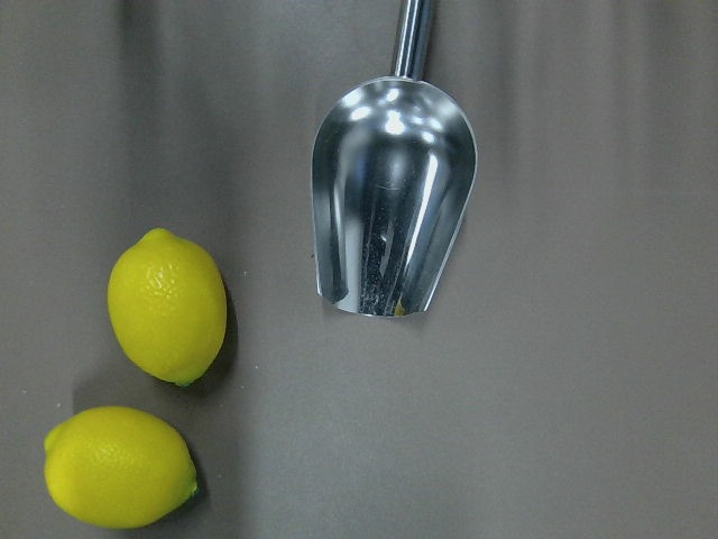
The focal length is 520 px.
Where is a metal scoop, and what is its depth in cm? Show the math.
Location: (393, 203)
Endpoints: (393, 58), (393, 316)
Apparent size = 316 - 58 = 258 px
Real size ≈ 15.6 cm
Distance from the camera = focal length · real size / apparent size = 520 · 15.6 / 258 = 31.4 cm
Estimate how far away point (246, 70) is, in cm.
33.5
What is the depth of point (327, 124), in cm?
30.5
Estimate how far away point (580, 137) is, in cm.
34.3
